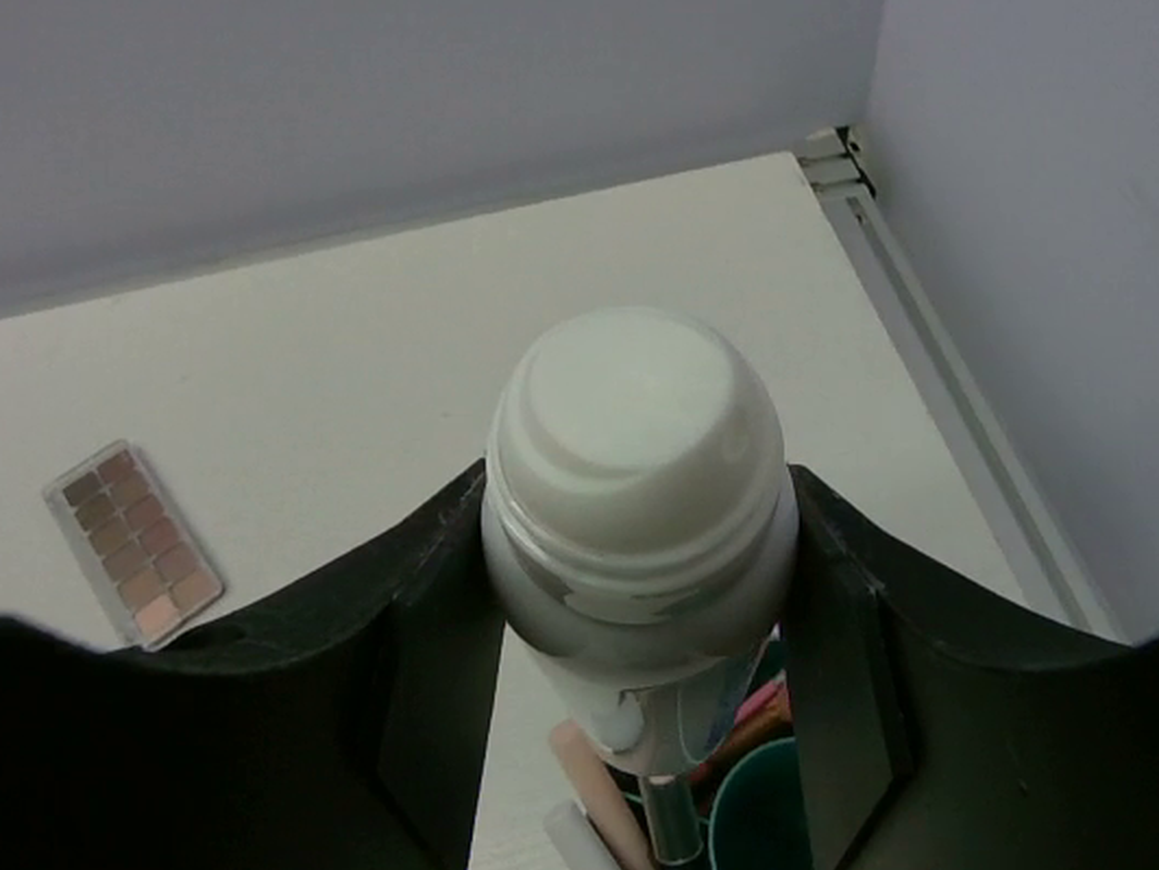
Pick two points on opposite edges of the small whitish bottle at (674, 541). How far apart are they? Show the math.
Physical span ~ 4.1 cm
Edge pixels: (484, 541), (796, 541)
Span in pixels = 796 - 484 = 312 px
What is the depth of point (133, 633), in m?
0.440
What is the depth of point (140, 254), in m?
0.621
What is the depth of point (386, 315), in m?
0.563
